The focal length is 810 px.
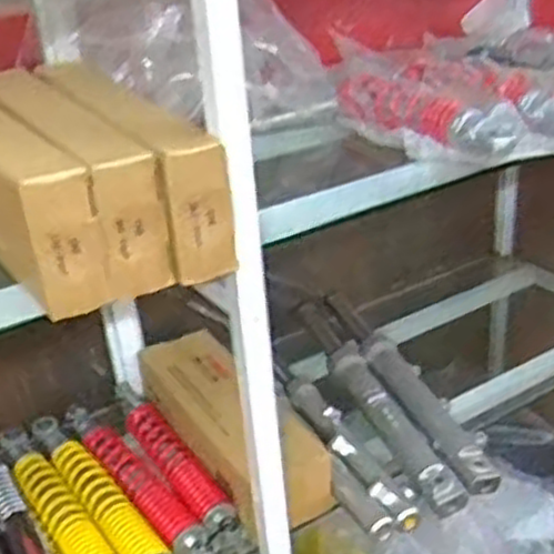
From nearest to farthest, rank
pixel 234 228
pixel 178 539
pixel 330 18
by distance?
1. pixel 234 228
2. pixel 178 539
3. pixel 330 18

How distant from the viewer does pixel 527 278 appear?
1.365m

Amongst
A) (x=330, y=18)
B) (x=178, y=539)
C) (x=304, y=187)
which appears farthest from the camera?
(x=330, y=18)

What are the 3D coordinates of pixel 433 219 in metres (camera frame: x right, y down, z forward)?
(0.284, -0.103, 1.464)

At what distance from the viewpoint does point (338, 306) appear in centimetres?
125.7

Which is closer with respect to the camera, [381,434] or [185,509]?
[185,509]

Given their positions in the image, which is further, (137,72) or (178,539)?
(137,72)

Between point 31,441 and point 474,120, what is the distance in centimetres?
67.3

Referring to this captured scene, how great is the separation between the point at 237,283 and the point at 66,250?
15.6 centimetres

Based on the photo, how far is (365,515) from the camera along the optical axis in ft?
2.907

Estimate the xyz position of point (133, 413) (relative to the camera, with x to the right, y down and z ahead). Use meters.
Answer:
(-0.189, 0.182, 1.078)

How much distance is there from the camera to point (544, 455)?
1.250m

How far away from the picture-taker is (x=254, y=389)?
0.774 m

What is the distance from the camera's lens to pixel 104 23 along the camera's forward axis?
0.952 m

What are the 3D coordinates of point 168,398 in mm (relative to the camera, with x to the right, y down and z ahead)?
(-140, 158, 1053)

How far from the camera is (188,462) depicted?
0.976 metres

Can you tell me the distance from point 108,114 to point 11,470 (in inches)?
19.42

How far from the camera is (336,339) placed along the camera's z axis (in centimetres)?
123.9

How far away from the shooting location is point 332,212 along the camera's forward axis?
87.6cm

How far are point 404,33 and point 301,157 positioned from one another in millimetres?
348

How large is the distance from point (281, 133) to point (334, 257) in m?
0.538

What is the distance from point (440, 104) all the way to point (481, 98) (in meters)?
0.097

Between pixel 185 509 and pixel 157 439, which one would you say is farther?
pixel 157 439
